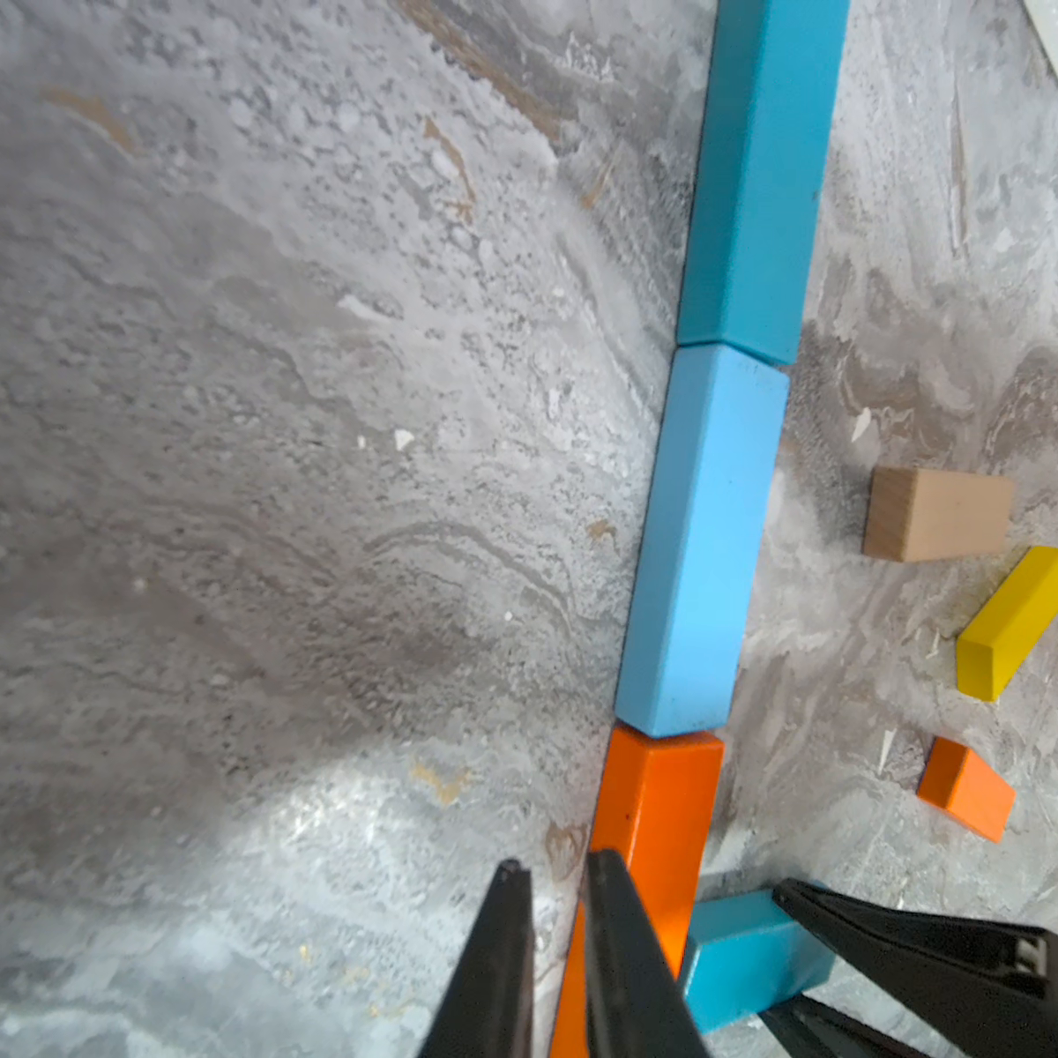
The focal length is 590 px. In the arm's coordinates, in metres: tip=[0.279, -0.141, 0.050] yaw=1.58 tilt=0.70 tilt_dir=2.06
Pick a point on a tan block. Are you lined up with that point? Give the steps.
Tan block: pixel (938, 513)
Where the gripper would land if it went straight down: (455, 772)
Offset right in the picture ~ 0.177 m
Offset up in the picture ~ 0.039 m
Picture right, in the arm's axes = (cos(yaw), sin(yaw)) = (cos(1.58), sin(1.58)) = (-0.009, 1.000)
Picture up, in the arm's axes = (-sin(yaw), cos(yaw)) = (-1.000, -0.009)
Move = offset right * picture right + offset up * picture up = 0.177 * (-0.009, 1.000) + 0.039 * (-1.000, -0.009) = (-0.041, 0.177) m
New position = tip + move = (0.279, -0.141) + (-0.041, 0.177) = (0.238, 0.036) m
Distance to move = sqrt((-0.041)**2 + 0.177**2) = 0.182 m
Lined up (within 0.02 m)? 0.182 >= 0.02, so no
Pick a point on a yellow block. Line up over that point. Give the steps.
Yellow block: pixel (1013, 623)
Where the gripper would land if it went straight down: (455, 772)
Offset right in the picture ~ 0.272 m
Offset up in the picture ~ -0.016 m (measured in the arm's xy plane; from this camera angle, the point appears above the landing spot)
Picture right, in the arm's axes = (cos(yaw), sin(yaw)) = (cos(1.58), sin(1.58)) = (-0.009, 1.000)
Picture up, in the arm's axes = (-sin(yaw), cos(yaw)) = (-1.000, -0.009)
Move = offset right * picture right + offset up * picture up = 0.272 * (-0.009, 1.000) + (-0.016) * (-1.000, -0.009) = (0.014, 0.272) m
New position = tip + move = (0.279, -0.141) + (0.014, 0.272) = (0.293, 0.131) m
Distance to move = sqrt(0.014**2 + 0.272**2) = 0.272 m
Lined up already (within 0.02 m)? 0.272 >= 0.02, so no
